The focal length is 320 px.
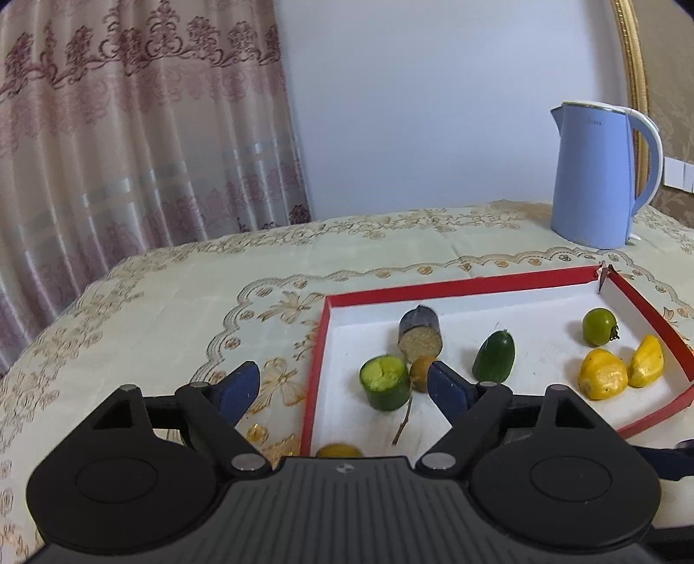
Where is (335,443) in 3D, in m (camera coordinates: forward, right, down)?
(0.196, -0.006, 0.102)

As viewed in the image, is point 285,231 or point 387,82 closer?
point 285,231

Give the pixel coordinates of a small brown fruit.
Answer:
(421, 368)

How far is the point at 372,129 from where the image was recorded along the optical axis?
1100 mm

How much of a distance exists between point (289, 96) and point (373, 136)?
388 mm

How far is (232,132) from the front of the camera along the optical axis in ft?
3.301

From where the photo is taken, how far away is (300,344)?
301 mm

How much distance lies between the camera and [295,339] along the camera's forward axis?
30.8cm

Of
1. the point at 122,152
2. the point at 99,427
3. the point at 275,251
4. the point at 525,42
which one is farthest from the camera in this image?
the point at 525,42

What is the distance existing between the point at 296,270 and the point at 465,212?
352 mm

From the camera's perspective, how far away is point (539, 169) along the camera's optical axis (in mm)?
959

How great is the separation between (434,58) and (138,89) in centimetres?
95.3

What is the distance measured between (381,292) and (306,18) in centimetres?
123.7

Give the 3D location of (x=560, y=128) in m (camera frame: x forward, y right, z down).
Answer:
(0.399, 0.353, -0.262)

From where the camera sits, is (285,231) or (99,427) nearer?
(99,427)

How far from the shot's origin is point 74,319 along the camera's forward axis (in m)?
0.408

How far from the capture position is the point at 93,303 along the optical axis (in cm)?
45.2

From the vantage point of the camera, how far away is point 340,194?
1.283 m
